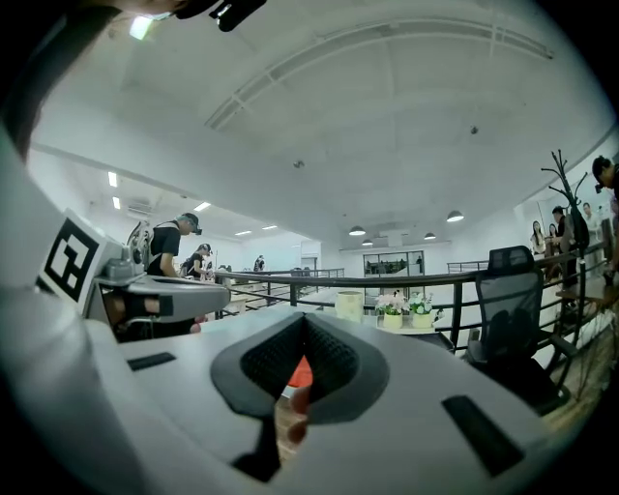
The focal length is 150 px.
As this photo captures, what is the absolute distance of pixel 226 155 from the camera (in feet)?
7.098

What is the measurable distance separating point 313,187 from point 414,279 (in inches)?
142.49

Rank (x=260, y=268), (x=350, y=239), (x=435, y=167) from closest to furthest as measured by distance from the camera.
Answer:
1. (x=435, y=167)
2. (x=260, y=268)
3. (x=350, y=239)

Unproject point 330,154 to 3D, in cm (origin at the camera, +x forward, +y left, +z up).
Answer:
(284.3, -48.5, 190.1)

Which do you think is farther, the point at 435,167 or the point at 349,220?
the point at 349,220

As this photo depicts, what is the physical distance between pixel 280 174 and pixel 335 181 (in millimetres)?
1434

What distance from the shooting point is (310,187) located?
3.948 m

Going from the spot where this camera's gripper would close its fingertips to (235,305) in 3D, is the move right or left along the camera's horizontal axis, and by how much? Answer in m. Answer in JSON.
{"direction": "left", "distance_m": 0.758}

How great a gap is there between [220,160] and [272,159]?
1237 millimetres

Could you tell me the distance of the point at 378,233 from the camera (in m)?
5.907

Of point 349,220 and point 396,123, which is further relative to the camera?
point 349,220

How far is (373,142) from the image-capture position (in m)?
2.446

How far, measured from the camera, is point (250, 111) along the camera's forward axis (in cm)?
182.5

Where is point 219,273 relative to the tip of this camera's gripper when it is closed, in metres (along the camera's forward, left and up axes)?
(1.933, 1.375, -0.429)

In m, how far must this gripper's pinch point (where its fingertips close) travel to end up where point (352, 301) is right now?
0.827

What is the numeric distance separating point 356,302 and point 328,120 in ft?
9.124

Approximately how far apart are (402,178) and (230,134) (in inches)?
163.40

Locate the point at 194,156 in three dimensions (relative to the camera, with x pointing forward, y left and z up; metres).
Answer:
(1.696, 1.722, 1.316)

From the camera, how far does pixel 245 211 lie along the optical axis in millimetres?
2609

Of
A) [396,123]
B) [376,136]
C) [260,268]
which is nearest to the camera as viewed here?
[396,123]

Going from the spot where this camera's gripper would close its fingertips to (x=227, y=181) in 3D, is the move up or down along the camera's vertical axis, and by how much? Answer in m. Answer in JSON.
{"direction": "up", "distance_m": 1.118}

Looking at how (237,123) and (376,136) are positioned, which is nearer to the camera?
(237,123)

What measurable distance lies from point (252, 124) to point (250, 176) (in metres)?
0.984

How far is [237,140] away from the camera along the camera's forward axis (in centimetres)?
229.5

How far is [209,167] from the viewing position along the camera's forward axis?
193.1 centimetres

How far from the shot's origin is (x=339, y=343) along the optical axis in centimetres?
6.8

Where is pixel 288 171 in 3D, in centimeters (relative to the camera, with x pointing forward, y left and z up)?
(338.8, 47.4, 175.4)
